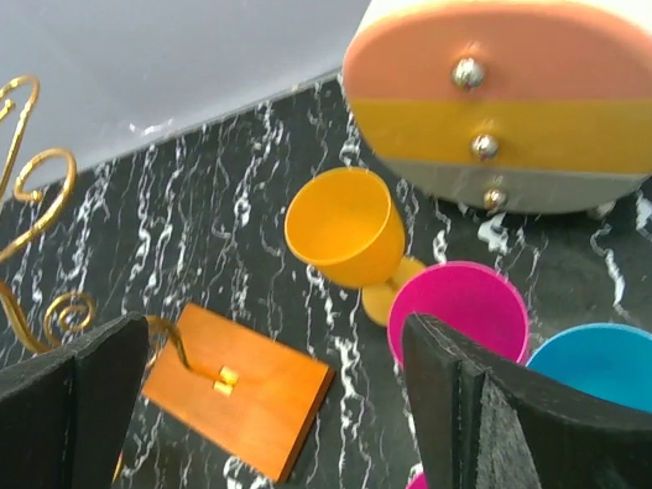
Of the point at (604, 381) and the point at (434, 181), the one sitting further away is the point at (434, 181).
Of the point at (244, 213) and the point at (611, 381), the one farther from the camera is the point at (244, 213).
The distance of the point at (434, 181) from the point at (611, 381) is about 22.9 centimeters.
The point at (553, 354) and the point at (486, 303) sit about 5.5 centimeters from each other.
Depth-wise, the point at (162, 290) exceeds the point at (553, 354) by 34.3 centimeters.
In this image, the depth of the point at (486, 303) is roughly 33.6 centimeters.
